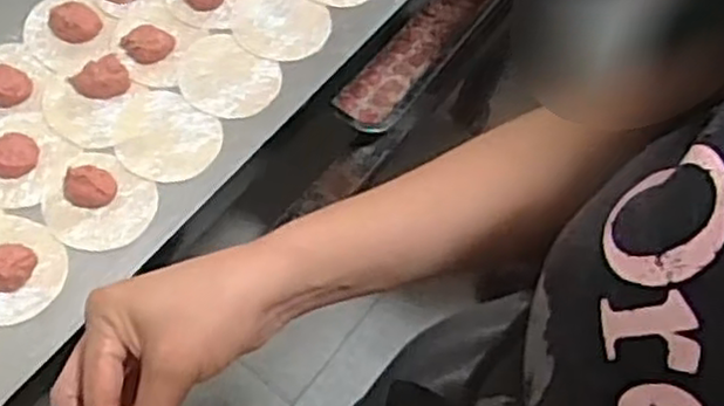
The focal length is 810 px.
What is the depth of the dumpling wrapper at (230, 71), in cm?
67.0
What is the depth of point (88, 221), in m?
0.595
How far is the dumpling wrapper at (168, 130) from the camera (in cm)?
63.9
